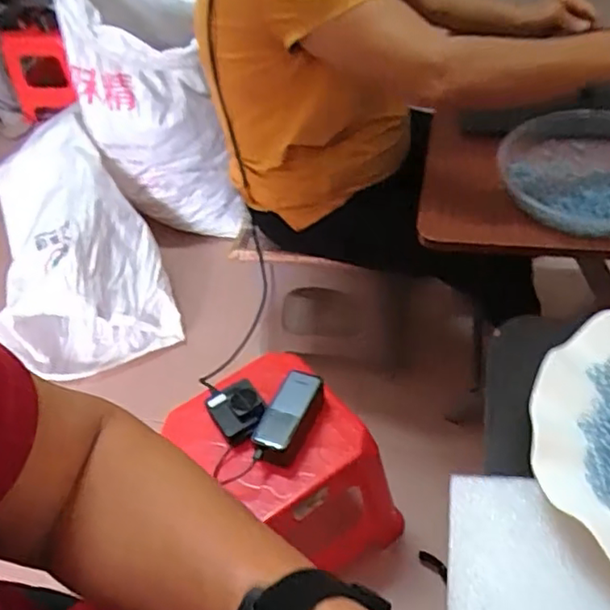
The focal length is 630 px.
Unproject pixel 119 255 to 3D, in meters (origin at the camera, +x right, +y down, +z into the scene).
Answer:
(-0.414, -0.110, 1.439)

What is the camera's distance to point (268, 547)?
0.279m

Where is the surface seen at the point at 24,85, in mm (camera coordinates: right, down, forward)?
(-964, -756, 2255)

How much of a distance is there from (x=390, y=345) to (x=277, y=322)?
0.772 feet

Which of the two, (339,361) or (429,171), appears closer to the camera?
(429,171)

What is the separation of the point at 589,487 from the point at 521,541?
0.124 feet

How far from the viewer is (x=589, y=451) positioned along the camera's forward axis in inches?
11.17

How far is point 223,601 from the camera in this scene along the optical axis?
25.9 cm

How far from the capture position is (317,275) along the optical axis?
110.3cm

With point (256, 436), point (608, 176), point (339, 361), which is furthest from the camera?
point (339, 361)

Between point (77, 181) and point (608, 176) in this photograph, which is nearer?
point (608, 176)

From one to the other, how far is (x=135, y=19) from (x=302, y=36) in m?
0.927

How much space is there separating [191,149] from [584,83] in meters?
0.984

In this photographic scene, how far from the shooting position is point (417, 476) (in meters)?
1.164

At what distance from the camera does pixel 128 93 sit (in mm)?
1454

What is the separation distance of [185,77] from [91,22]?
221mm

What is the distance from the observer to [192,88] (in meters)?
1.460

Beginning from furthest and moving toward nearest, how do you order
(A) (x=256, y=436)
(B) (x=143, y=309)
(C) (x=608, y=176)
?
(B) (x=143, y=309)
(A) (x=256, y=436)
(C) (x=608, y=176)

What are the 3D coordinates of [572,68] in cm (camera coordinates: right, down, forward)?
(29.7, -26.3, 69.8)

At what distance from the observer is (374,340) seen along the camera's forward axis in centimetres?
117.1

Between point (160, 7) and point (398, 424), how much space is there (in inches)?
43.43

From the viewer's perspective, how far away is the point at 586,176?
0.772 meters

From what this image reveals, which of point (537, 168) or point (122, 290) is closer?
point (537, 168)
